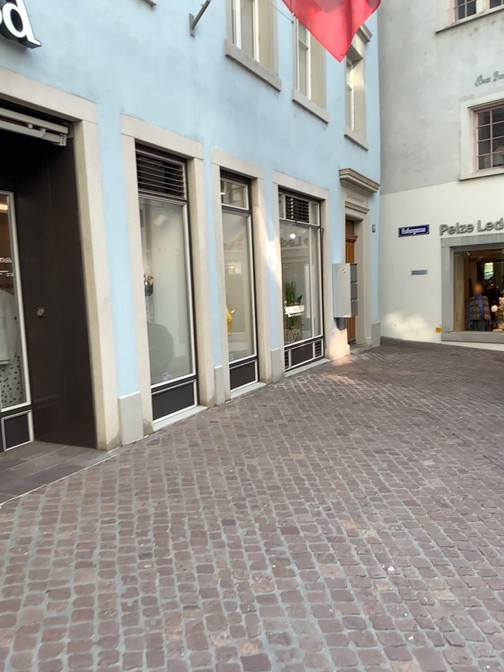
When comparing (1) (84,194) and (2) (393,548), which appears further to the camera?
(1) (84,194)

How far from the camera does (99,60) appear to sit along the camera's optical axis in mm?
4457

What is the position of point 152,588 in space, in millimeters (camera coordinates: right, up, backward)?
(-452, -1139, -2506)

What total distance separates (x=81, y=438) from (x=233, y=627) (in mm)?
2730

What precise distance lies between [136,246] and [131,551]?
2.82m

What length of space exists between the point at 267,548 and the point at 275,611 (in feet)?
1.77

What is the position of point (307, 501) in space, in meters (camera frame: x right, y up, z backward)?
(0.34, -1.06, -3.55)

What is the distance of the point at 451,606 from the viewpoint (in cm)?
248

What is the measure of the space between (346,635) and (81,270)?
3.31 metres

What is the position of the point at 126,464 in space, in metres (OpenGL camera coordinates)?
(-0.95, -0.98, -4.18)

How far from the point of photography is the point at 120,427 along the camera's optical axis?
4730 mm

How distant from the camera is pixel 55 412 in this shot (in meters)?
4.73

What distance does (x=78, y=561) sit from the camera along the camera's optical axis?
272 cm

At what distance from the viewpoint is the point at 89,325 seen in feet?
14.7

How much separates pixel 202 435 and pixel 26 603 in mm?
2641

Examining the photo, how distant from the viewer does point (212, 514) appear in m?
3.31

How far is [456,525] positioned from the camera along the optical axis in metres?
3.30

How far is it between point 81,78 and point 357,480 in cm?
365

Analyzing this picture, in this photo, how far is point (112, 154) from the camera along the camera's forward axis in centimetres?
466
